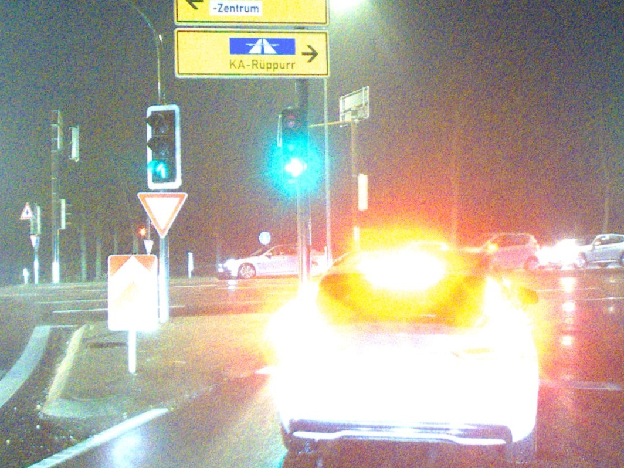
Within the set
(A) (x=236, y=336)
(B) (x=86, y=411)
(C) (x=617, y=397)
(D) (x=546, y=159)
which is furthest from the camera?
(D) (x=546, y=159)

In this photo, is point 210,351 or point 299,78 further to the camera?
point 299,78

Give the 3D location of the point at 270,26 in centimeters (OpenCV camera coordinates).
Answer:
(-66, -322, 1553)

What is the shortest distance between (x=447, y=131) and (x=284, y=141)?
16510mm

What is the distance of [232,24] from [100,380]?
737 cm

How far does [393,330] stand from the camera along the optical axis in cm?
593

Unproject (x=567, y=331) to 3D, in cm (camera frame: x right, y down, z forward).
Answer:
(414, 151, 1509)

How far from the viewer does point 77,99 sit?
63885 mm

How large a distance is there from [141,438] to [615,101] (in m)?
53.4

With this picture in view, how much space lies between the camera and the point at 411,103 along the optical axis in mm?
52155

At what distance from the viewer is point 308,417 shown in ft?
19.9

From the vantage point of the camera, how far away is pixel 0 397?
378 inches

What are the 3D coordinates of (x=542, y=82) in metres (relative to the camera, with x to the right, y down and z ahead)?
(16.07, -10.12, 65.32)

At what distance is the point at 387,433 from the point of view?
5.86m

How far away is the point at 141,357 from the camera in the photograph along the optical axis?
11786 mm

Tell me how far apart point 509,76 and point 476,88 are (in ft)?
48.4

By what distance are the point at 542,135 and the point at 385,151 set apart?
11.8 metres

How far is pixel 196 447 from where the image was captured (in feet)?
23.7

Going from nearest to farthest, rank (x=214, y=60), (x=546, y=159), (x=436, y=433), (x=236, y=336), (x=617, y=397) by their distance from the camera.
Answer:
1. (x=436, y=433)
2. (x=617, y=397)
3. (x=236, y=336)
4. (x=214, y=60)
5. (x=546, y=159)

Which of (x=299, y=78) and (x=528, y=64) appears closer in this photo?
(x=299, y=78)

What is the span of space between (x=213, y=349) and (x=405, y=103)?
41.1 m

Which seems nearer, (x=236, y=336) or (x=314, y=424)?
(x=314, y=424)

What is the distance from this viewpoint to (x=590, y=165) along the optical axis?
2186 inches
